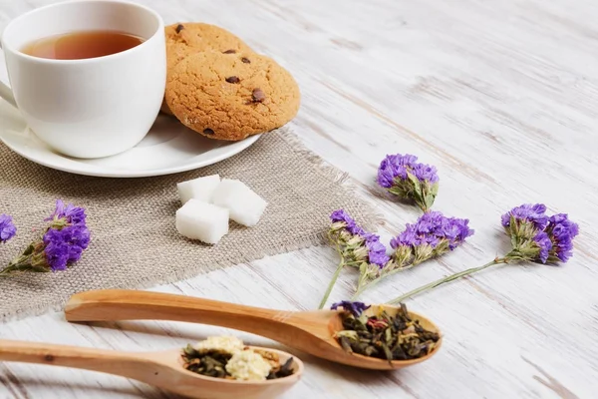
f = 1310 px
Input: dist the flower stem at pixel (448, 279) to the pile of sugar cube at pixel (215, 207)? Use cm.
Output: I get 11.3 centimetres.
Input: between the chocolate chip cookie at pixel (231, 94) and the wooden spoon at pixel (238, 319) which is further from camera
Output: The chocolate chip cookie, it's more distant.
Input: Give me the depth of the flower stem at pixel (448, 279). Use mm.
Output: It's about 588 millimetres away.
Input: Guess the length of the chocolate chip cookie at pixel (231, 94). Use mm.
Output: I'd say 66 millimetres.
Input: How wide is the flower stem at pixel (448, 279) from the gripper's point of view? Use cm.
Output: My estimate is 0.2 centimetres.
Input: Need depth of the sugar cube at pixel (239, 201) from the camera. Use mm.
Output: Estimated at 616 millimetres.
